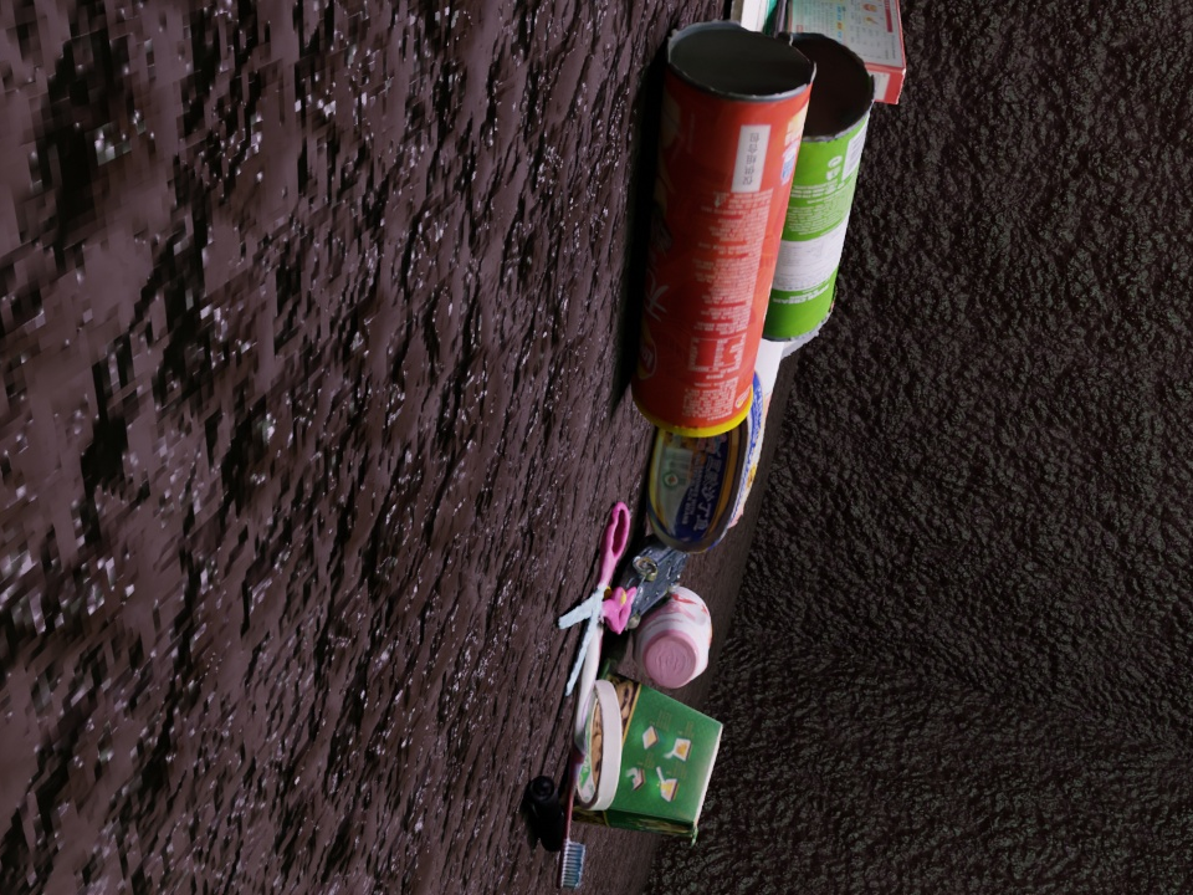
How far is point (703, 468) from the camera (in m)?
0.82
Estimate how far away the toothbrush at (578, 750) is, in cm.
74.1
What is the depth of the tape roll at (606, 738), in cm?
77.3
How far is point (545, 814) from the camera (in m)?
0.74
